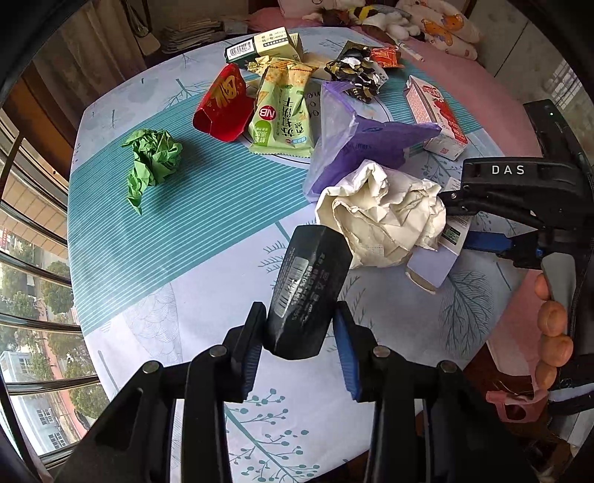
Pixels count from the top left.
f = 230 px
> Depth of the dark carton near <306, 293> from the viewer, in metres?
0.105 metres
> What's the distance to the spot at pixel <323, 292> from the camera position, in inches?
4.2 inches
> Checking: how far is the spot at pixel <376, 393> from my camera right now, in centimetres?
6.2 centimetres
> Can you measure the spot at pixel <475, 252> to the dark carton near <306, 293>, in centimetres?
21.2 centimetres
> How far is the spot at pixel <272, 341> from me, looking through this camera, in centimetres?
10.6 centimetres
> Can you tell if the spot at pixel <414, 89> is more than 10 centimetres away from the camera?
Yes
